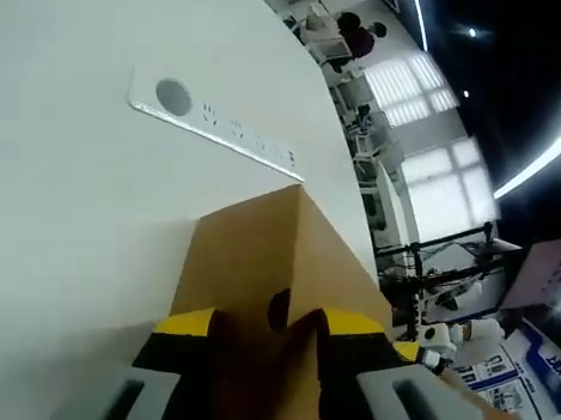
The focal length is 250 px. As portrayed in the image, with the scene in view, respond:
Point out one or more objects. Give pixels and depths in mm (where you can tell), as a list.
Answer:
- brown cardboard shoe box (261, 269): 129 mm
- white power strip (213, 126): 244 mm
- white table (22, 186)

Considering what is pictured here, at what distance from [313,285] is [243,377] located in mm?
62

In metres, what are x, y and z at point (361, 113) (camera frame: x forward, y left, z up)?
(4.164, -1.502, 1.738)

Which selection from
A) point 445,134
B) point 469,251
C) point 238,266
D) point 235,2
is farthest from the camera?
point 445,134

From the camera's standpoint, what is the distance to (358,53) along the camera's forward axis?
274.1 centimetres

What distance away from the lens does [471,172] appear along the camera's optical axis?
3.852 meters

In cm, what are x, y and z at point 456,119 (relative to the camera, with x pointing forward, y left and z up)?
(396.4, -364.0, 178.9)

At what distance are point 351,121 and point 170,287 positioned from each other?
4527mm

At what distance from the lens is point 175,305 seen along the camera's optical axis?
14.9 cm

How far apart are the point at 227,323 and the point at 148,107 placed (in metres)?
0.176

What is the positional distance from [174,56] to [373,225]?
273.1 cm

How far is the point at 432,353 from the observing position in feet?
0.896

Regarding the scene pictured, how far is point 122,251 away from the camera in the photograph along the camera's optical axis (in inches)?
5.34

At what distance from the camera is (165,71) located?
0.653 feet

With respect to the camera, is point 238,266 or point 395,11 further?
point 395,11

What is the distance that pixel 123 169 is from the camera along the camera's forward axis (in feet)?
0.486

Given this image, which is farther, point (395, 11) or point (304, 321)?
point (395, 11)

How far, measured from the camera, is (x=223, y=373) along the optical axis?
0.098m
